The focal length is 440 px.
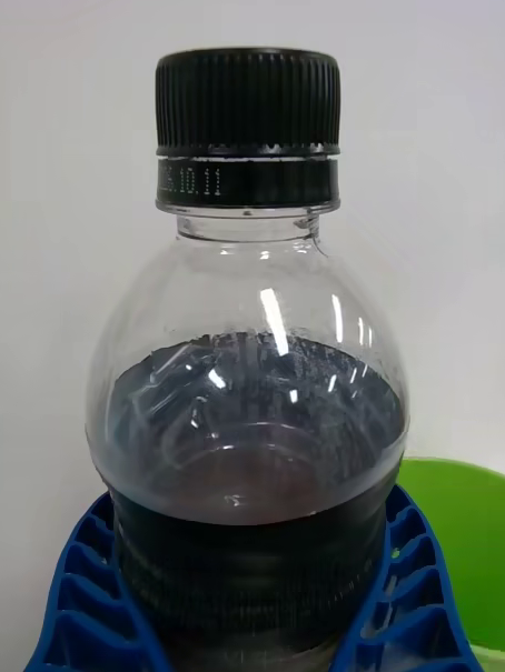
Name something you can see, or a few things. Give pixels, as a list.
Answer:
- PET bottle [253, 433]

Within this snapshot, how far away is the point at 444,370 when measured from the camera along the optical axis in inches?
18.42

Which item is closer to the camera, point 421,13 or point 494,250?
point 421,13

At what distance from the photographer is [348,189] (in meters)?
0.339

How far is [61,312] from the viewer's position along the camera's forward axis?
0.255 metres

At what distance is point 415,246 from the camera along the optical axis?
1.289 feet

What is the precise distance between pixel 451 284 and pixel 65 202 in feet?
1.173

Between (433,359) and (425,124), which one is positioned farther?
(433,359)

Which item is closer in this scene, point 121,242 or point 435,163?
point 121,242

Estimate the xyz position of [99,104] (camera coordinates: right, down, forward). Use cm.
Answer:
(-8.4, -12.7, 24.1)

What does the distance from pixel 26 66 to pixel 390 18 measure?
0.824ft

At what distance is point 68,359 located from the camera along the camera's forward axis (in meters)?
0.263

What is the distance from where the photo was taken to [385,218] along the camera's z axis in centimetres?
36.5

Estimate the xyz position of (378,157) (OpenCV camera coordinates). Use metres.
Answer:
(0.099, -0.141, 0.345)

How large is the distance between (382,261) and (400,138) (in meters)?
0.098

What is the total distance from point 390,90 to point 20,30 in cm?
25.2

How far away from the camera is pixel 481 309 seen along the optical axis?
470 mm

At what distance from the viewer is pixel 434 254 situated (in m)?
0.409
